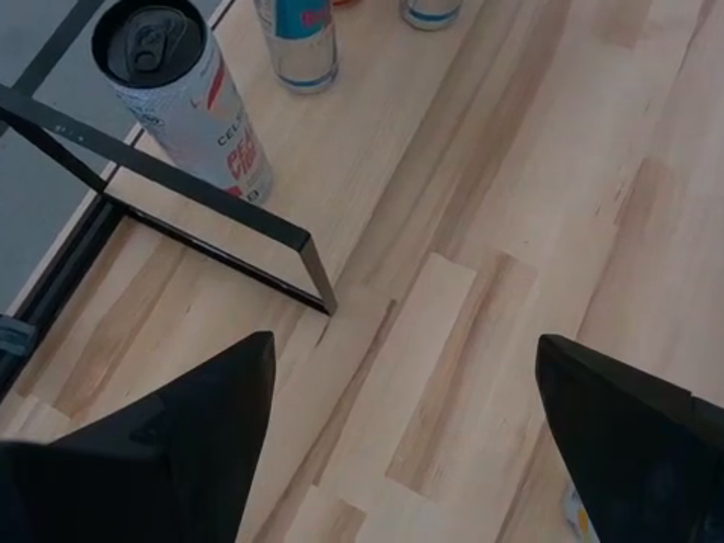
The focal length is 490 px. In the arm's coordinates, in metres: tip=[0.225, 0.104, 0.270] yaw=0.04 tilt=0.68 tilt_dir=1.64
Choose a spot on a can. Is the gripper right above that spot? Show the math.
Can: at (157, 58)
Spot straight below the gripper: (398, 421)
Error right in the image ≈ -0.114 m
Error up in the image ≈ 0.155 m
Image right, in the arm's axes = (cos(yaw), sin(yaw)) = (cos(0.04), sin(0.04)) = (0.999, 0.040)
Image up, in the arm's axes = (-sin(yaw), cos(yaw)) = (-0.040, 0.999)
Move = error right × image right + error up × image up = -0.114 × (0.999, 0.040) + 0.155 × (-0.040, 0.999) = (-0.120, 0.150) m
Target = tip + move = (0.225, 0.104) + (-0.120, 0.150) = (0.105, 0.254) m
Distance to move = √((-0.120)² + 0.150²) = 0.192 m
Lined up (within 0.02 m)? 0.192 ≥ 0.02, so no
